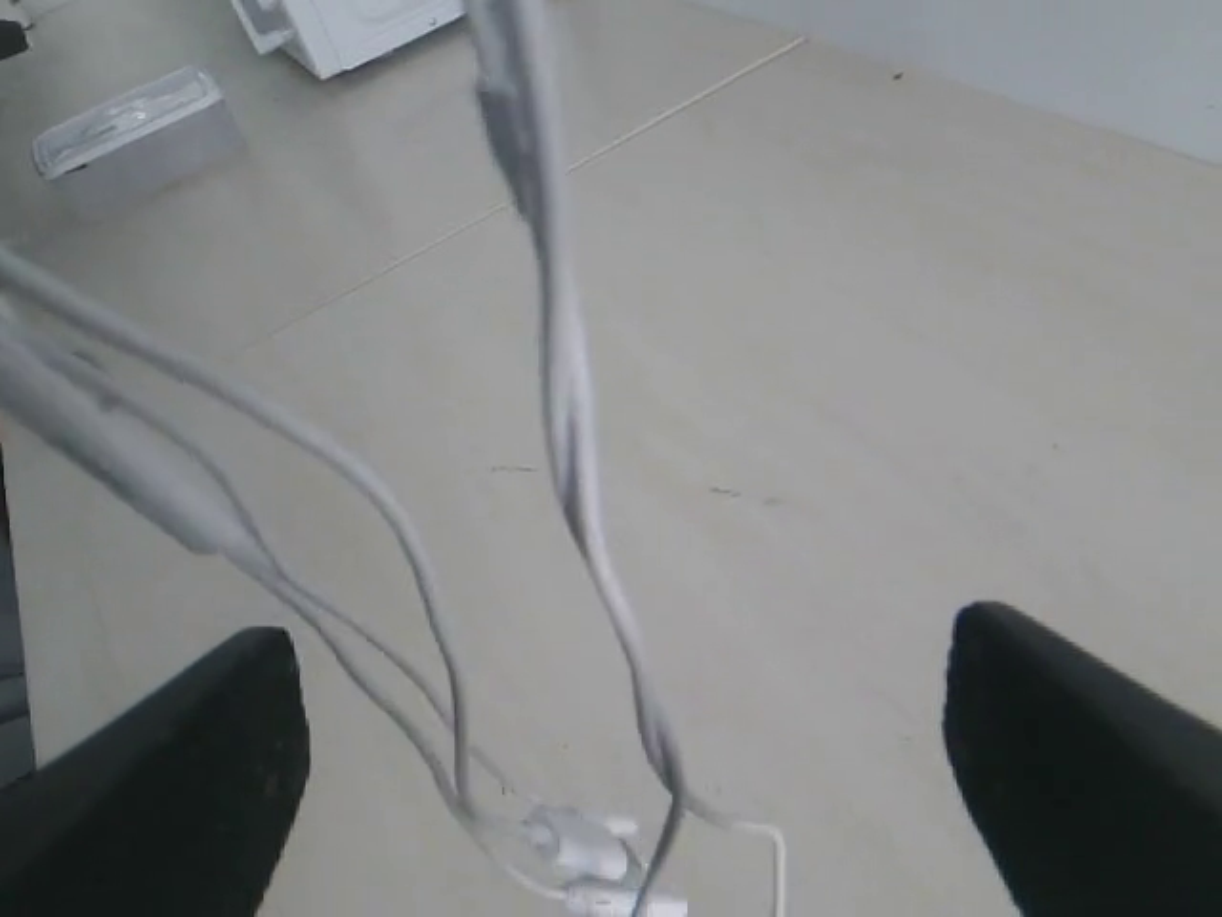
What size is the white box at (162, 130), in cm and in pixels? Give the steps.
Real size ~ 17.5 cm
Opposite edges: (55, 184), (224, 100)
Size in pixels = sqrt((224 - 55)**2 + (184 - 100)**2) = 189 px
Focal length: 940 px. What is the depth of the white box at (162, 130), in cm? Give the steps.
Depth = focal length * real size / size in pixels = 940 * 17.5 / 189 = 87.0 cm
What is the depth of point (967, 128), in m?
0.645
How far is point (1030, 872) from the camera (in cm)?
10.1
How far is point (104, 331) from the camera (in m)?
0.765
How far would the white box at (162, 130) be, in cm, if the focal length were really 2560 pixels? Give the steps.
Depth = focal length * real size / size in pixels = 2560 * 17.5 / 189 = 237.0 cm
